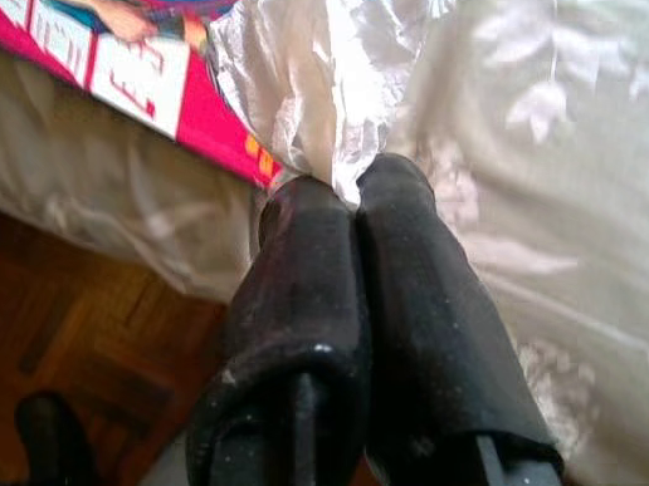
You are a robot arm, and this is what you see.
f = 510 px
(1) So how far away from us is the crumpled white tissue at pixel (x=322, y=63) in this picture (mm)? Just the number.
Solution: 78
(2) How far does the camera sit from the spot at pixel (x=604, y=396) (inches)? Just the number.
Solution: 10.1
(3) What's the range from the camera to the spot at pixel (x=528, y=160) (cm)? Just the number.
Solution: 24.2
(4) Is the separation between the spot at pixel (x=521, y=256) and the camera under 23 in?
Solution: Yes
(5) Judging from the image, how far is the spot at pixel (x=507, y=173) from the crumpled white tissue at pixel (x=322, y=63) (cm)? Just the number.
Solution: 18.7
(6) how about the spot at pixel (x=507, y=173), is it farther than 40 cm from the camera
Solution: No
